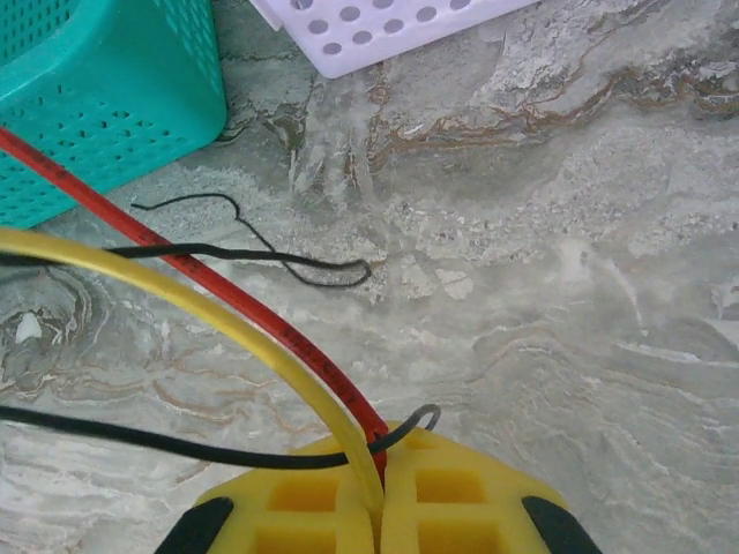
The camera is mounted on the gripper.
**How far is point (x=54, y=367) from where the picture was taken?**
Around 10.0 inches

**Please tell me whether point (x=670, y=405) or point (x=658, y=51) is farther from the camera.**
Point (x=658, y=51)

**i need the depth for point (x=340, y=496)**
Around 2.6 inches

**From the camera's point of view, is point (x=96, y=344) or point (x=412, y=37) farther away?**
Point (x=96, y=344)

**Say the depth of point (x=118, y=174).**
Around 9.7 inches

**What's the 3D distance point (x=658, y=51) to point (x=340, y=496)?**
Around 8.2 inches

